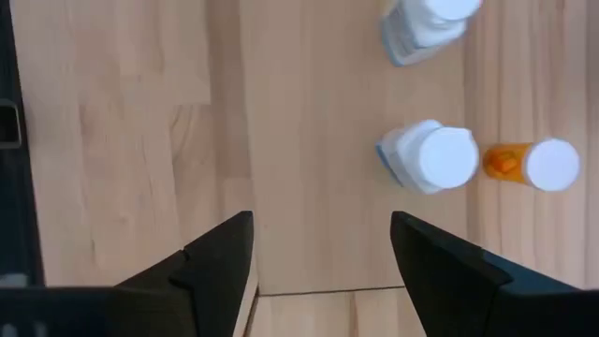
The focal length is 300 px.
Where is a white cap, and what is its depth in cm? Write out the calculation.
Pixel: (552, 164)
Opposite edges: (524, 164), (579, 164)
Size in pixels = 579 - 524 = 55 px
Real size ≈ 4.7 cm
Depth = focal length · real size / size in pixels = 300 · 4.7 / 55 = 25.6 cm
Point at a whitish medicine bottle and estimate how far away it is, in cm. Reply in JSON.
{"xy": [423, 23], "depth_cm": 20.0}
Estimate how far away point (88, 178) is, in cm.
31.0
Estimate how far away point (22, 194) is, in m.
0.308
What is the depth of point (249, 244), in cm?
9.6
